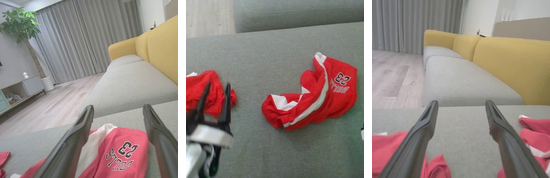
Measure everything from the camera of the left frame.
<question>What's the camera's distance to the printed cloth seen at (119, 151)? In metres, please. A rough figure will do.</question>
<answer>Depth: 0.2 m.</answer>
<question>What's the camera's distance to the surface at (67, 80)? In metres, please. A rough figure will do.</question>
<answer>Depth: 4.1 m.</answer>
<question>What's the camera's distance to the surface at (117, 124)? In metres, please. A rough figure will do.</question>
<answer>Depth: 0.3 m.</answer>
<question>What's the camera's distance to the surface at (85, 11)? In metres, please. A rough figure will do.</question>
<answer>Depth: 3.4 m.</answer>
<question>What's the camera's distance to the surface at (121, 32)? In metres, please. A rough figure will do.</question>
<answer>Depth: 3.3 m.</answer>
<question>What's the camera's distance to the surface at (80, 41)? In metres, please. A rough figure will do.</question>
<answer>Depth: 3.7 m.</answer>
